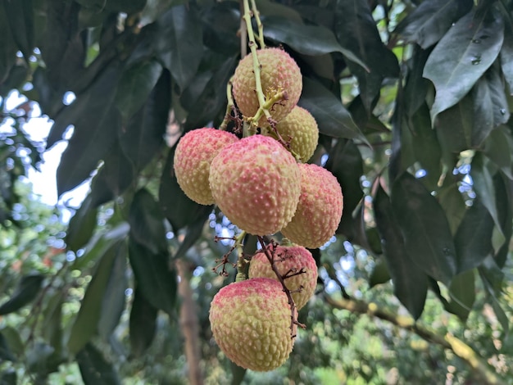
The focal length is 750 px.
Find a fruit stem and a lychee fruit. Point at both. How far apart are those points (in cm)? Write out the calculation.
Fruit stem: at (283, 284), depth ≈ 28.0 cm
Lychee fruit: at (256, 184), depth ≈ 26.1 cm
Gap across the image ≈ 3.8 cm
Depth gap = 28.0 - 26.1 = 1.9 cm
Straight-line distance = √(gap across the image² + depth gap²) = √(3.8² + 1.9²) = 4.2 cm
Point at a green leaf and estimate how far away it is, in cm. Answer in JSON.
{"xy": [399, 258], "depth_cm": 41.3}
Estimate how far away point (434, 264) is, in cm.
38.2
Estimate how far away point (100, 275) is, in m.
0.529
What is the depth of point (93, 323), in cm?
52.4
